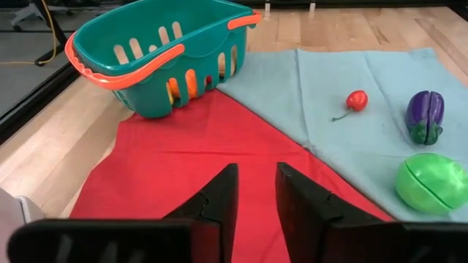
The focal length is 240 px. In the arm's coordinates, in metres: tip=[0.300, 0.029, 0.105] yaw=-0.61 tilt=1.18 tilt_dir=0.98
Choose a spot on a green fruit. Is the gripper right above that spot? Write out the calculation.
Green fruit: at (431, 183)
Spot straight below the gripper: (257, 258)
Error right in the picture ≈ 0.139 m
Error up in the picture ≈ 0.041 m
Picture right, in the arm's axes = (cos(yaw), sin(yaw)) = (cos(-0.61), sin(-0.61)) = (0.820, -0.573)
Picture up, in the arm's axes = (-sin(yaw), cos(yaw)) = (0.573, 0.820)
Move = error right × picture right + error up × picture up = 0.139 × (0.820, -0.573) + 0.041 × (0.573, 0.820) = (0.137, -0.046) m
New position = tip + move = (0.300, 0.029) + (0.137, -0.046) = (0.437, -0.017) m
Distance to move = √(0.137² + (-0.046)²) = 0.145 m
Lined up (within 0.02 m)? 0.145 ≥ 0.02, so no
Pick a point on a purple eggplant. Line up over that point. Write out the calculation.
Purple eggplant: at (425, 110)
Spot straight below the gripper: (257, 258)
Error right in the picture ≈ 0.192 m
Error up in the picture ≈ 0.138 m
Picture right, in the arm's axes = (cos(yaw), sin(yaw)) = (cos(-0.61), sin(-0.61)) = (0.820, -0.573)
Picture up, in the arm's axes = (-sin(yaw), cos(yaw)) = (0.573, 0.820)
Move = error right × picture right + error up × picture up = 0.192 × (0.820, -0.573) + 0.138 × (0.573, 0.820) = (0.237, 0.003) m
New position = tip + move = (0.300, 0.029) + (0.237, 0.003) = (0.537, 0.032) m
Distance to move = √(0.237² + 0.003²) = 0.237 m
Lined up already (within 0.02 m)? 0.237 ≥ 0.02, so no
